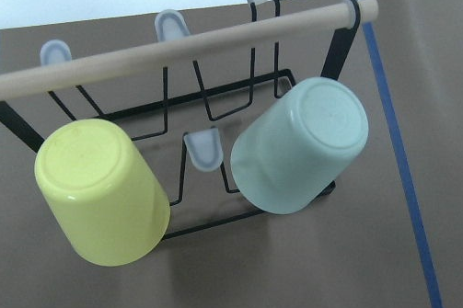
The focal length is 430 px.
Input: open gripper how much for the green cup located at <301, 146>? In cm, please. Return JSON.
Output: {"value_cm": 5.9}
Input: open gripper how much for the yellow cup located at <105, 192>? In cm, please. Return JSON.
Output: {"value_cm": 6.1}
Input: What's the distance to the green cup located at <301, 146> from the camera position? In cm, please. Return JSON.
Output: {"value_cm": 23.7}
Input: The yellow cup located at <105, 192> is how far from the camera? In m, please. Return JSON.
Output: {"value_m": 0.231}
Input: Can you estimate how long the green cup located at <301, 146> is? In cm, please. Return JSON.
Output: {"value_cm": 9.5}
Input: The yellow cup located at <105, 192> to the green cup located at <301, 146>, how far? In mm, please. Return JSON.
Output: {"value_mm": 110}
